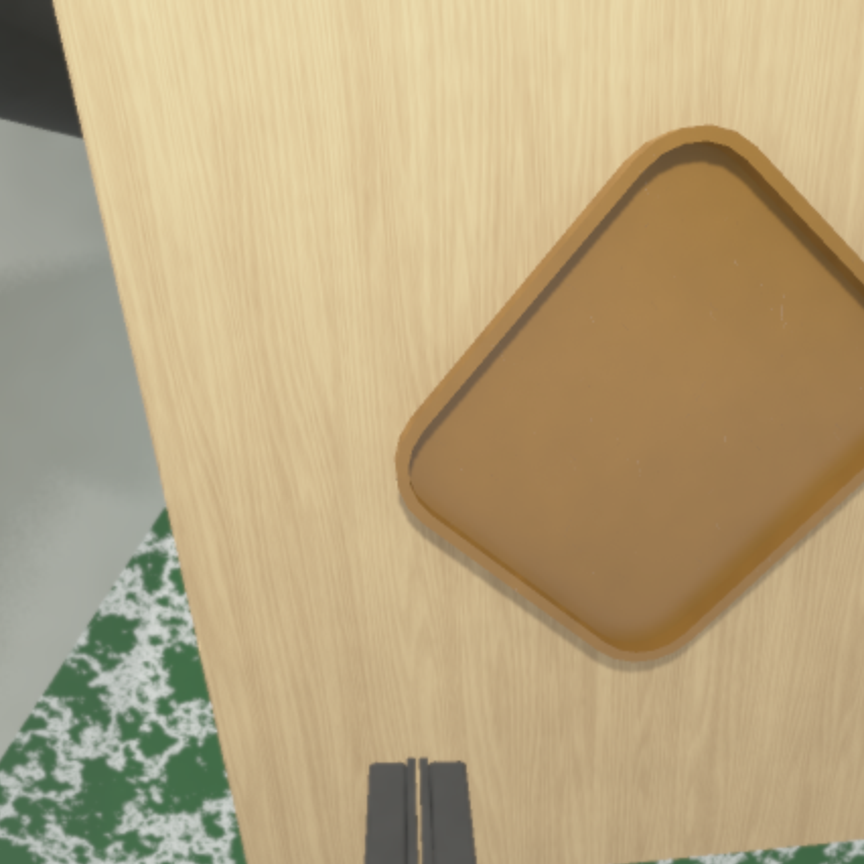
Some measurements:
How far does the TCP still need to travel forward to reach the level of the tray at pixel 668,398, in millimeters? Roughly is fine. About 234 mm.
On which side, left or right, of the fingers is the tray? Right.
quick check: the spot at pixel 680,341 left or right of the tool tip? Right.
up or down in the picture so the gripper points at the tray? Up.
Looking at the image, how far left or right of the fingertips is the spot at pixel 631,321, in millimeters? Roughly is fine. Right by 106 mm.
